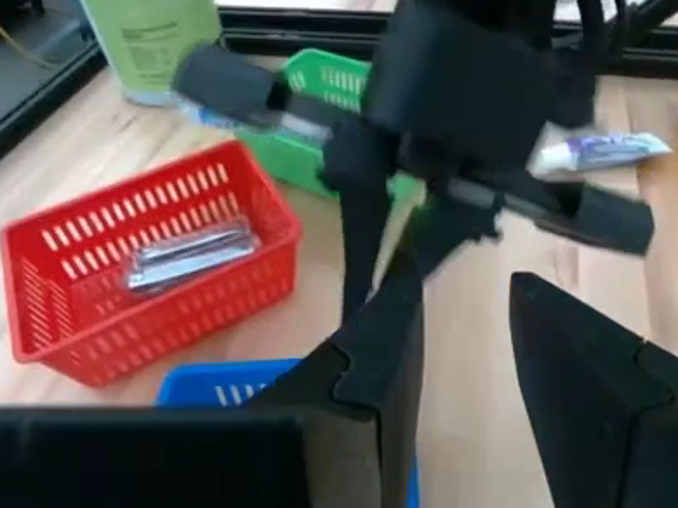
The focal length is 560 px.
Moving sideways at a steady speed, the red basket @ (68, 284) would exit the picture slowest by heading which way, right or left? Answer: right
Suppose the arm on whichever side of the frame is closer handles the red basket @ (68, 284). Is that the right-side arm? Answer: no
